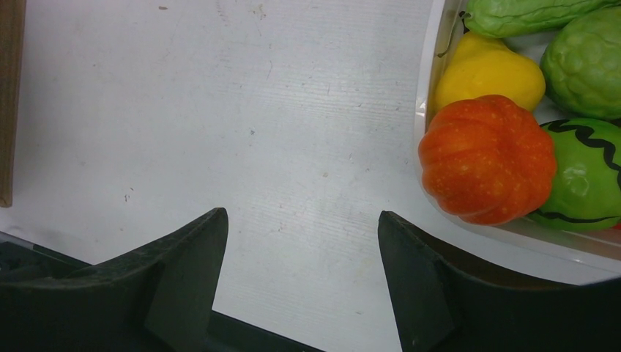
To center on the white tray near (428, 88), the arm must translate right.
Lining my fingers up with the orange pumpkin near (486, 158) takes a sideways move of 10 centimeters to the right.
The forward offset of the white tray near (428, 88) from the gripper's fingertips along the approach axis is 11 centimeters.
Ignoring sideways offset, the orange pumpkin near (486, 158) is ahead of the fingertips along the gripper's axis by 4 centimeters.
